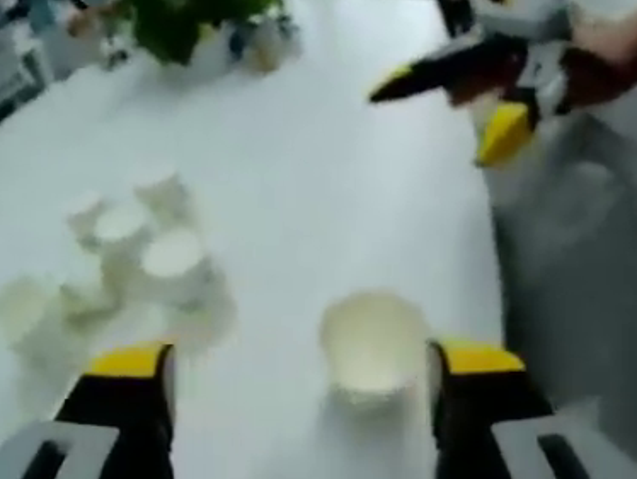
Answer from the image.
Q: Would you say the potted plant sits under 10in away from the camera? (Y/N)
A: N
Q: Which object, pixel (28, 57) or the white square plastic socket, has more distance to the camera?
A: not in view
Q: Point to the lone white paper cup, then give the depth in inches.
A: (375, 346), 8.1in
